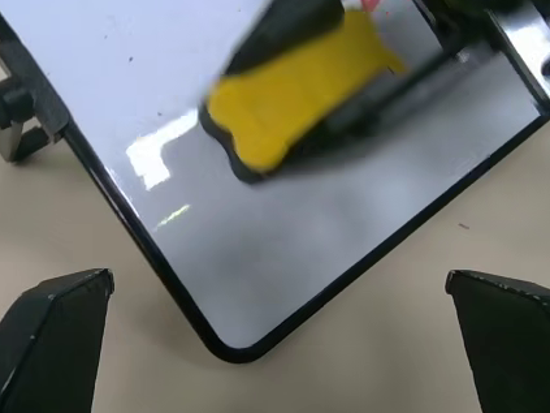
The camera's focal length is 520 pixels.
1. What's the range from the camera to pixel (x=17, y=59), in cm?
15.2
2. Tell me how far into the scene pixel (x=406, y=94) sits, measured from the camera. [cm]
16.1
3. How much is the distance from pixel (x=406, y=94) to pixel (x=137, y=133), in cm?
8.4
4. how far away is pixel (x=317, y=219) from the camera in this shot
[cm]
17.9
5. Could you figure out which of pixel (x=198, y=278) and pixel (x=486, y=403) is farther away?
pixel (x=198, y=278)
6. So how far is pixel (x=486, y=403) from pixel (x=198, y=278), in cm?
9.4
7. Give me the range from the camera to pixel (x=137, y=133). [cm]
16.3
